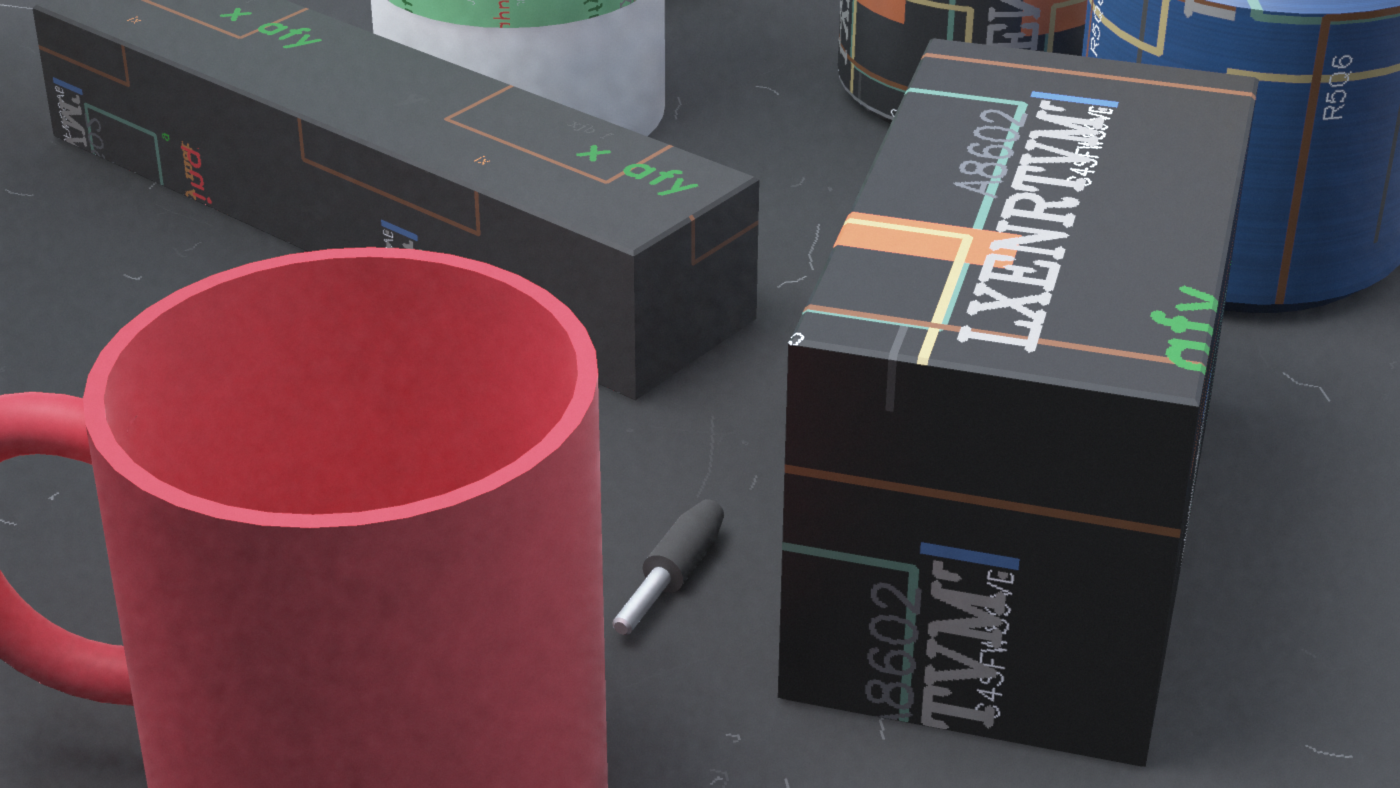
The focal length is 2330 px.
The segment joining the plug seen at (x=673, y=560) and the spot at (x=1008, y=527) has a length of 3 inches.
The estimated distance from the spot at (x=1378, y=563) to the box seen at (x=411, y=164) is 9 inches.
Between the box seen at (x=411, y=164) and the spot at (x=1012, y=314), the one more in the foreground is the spot at (x=1012, y=314).
From the camera, the plug seen at (x=673, y=560) is more distant than the spot at (x=29, y=438) by 3 inches.
The spot at (x=1293, y=72) sits 19 inches from the camera.
